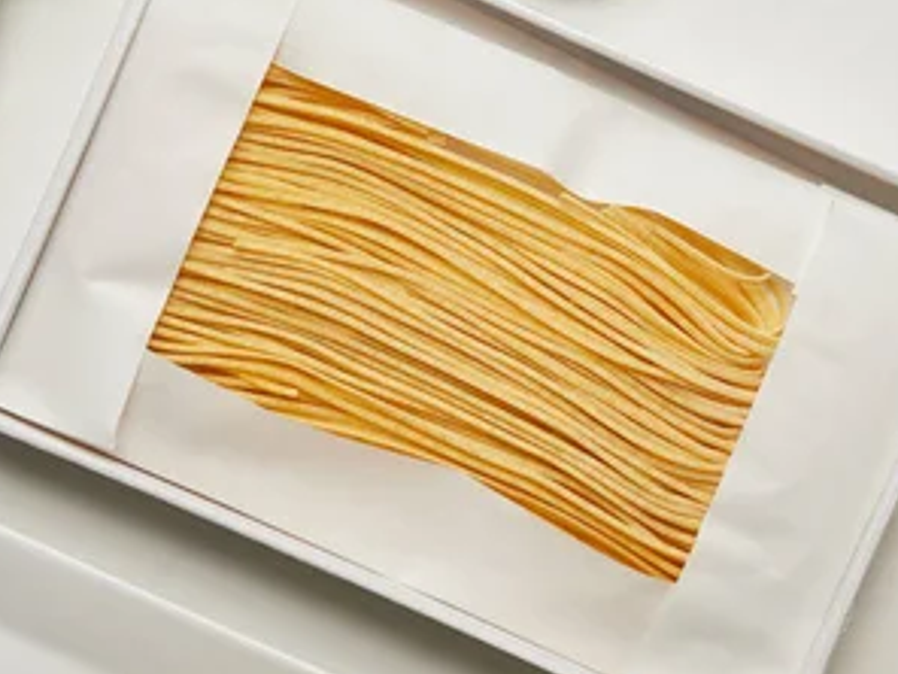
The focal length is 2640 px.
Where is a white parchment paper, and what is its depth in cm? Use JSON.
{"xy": [426, 505], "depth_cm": 82.3}
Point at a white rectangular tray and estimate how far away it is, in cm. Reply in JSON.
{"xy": [629, 89], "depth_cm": 83.1}
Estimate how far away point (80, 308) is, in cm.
81.9
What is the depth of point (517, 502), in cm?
81.8
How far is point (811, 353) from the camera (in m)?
0.813
